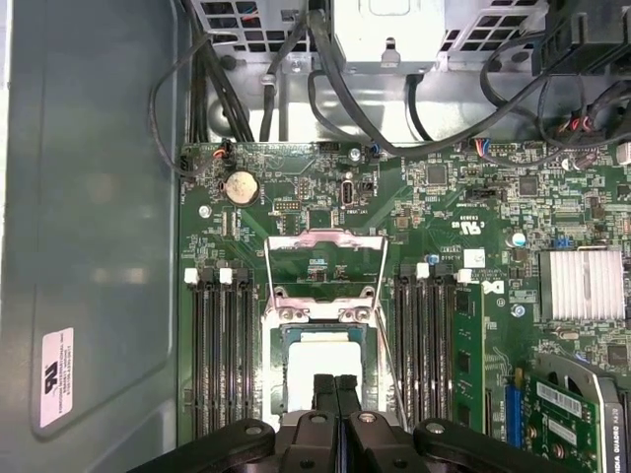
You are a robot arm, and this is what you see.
the silver heatsink at 582,281 width estimate:
4.6 cm
